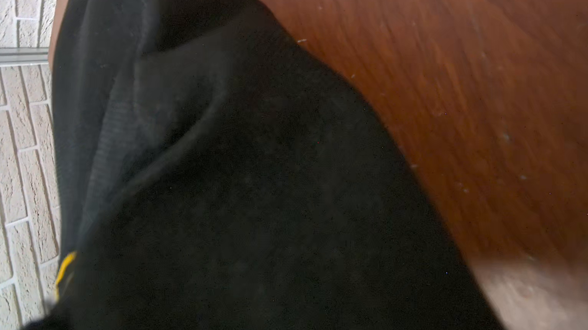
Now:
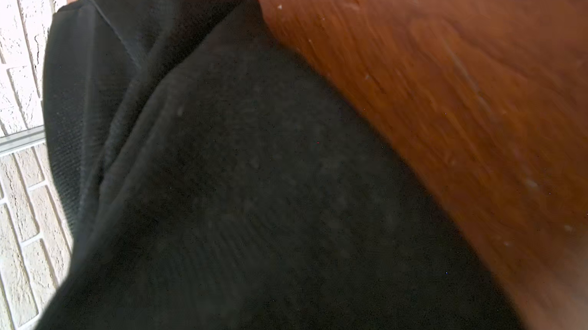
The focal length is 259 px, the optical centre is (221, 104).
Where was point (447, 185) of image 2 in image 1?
[429, 135]
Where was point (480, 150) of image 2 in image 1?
[468, 104]
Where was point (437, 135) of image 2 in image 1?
[433, 87]
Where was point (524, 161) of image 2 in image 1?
[504, 116]
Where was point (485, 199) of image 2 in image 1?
[459, 150]
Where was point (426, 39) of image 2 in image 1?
out of view
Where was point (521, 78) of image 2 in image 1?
[525, 37]
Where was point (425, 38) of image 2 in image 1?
out of view
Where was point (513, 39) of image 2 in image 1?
out of view
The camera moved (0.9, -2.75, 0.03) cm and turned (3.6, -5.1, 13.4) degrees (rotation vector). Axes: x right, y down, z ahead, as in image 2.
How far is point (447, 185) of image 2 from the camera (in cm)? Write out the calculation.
In image 1: (429, 135)
Lens distortion: small
With the camera's turn undone = (429, 135) rotated by (-3.6, 5.1, -13.4) degrees = (474, 98)
Shift in y = 98 - 185 = -87 px
Pixels from centre = 98 - 104 = -6 px
Depth = (focal length · move down - pixels from centre · move ahead) / shift = (259 · (-2.75) - (-6) · 0.03) / (-87) = (-712.25 - (-0.18)) / (-87) = -712.07 / (-87) = 8.2 cm
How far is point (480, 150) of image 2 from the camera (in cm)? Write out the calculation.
In image 1: (468, 104)
Lens distortion: small
With the camera's turn undone = (468, 104) rotated by (-3.6, 5.1, -13.4) degrees = (509, 56)
Shift in y = 56 - 150 = -94 px
Pixels from centre = 56 - 104 = -48 px
Depth = (focal length · move down - pixels from centre · move ahead) / shift = (259 · (-2.75) - (-48) · 0.03) / (-94) = (-712.25 - (-1.44)) / (-94) = -710.81 / (-94) = 7.6 cm
